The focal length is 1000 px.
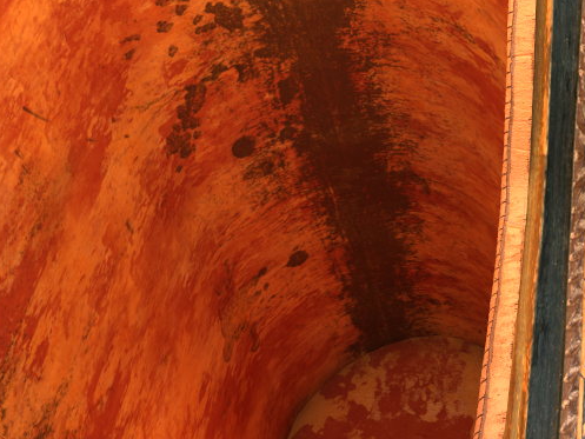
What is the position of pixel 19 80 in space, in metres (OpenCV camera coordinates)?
(-1.02, -0.54, 4.56)

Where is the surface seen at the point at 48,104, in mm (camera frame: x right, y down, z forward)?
(-956, -474, 4765)

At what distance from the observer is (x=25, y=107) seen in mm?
4609

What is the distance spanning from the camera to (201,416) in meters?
6.49

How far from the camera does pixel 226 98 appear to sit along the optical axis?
5880mm

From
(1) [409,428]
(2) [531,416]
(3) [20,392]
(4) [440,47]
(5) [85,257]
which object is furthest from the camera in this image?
(1) [409,428]

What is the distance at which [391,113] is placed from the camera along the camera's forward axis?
629 centimetres

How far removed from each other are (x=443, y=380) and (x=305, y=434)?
3.62 ft

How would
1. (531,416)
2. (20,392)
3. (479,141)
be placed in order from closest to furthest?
(531,416), (20,392), (479,141)

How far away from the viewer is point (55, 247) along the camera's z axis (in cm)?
487

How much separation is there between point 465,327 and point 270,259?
6.39 ft

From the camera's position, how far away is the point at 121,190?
17.7ft

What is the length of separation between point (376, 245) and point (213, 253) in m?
1.35

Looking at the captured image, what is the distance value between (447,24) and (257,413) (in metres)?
3.27

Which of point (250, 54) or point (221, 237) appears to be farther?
point (221, 237)

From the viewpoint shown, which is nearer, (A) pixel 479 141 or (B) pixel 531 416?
(B) pixel 531 416

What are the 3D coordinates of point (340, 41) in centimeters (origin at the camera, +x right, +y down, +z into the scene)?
(25, -99, 585)

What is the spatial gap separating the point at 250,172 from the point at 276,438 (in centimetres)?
242

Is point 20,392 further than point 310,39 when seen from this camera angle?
No

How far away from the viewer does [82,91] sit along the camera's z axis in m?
5.01

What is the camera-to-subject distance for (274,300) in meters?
7.21

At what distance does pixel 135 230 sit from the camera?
5557mm

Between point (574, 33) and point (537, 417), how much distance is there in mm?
1332
